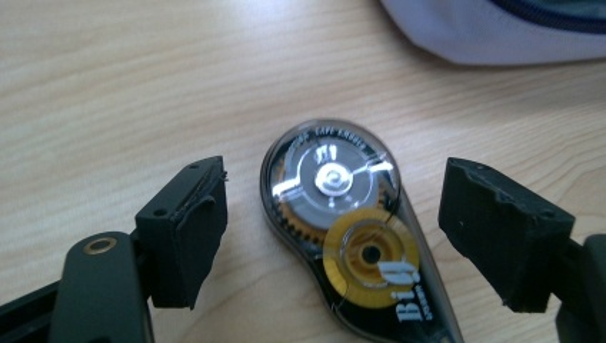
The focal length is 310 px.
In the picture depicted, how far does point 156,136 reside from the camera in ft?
0.409

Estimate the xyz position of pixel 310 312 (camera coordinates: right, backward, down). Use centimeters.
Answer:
(0.3, -10.4, 4.7)

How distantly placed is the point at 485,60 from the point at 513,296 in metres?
0.106

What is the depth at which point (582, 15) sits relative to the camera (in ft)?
0.363

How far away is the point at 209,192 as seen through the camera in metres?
0.079

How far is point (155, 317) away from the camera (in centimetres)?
10.0

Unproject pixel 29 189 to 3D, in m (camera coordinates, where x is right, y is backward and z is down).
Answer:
(-0.100, -0.113, 0.006)

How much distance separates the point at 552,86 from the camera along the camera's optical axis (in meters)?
0.152

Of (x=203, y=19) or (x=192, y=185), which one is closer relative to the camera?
(x=192, y=185)

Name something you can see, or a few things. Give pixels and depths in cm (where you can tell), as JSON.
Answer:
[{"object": "clear correction tape dispenser", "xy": [343, 236]}, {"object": "case", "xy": [499, 33], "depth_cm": 11.8}]

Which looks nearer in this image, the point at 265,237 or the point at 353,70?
the point at 265,237

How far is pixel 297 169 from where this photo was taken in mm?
95

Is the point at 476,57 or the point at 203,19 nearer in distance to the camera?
the point at 476,57

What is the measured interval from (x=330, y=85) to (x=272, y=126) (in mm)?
35

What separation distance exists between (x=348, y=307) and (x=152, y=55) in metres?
0.135

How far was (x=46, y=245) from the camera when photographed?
0.106 meters

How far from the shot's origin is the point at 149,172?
0.389ft

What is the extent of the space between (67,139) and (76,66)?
0.121 ft
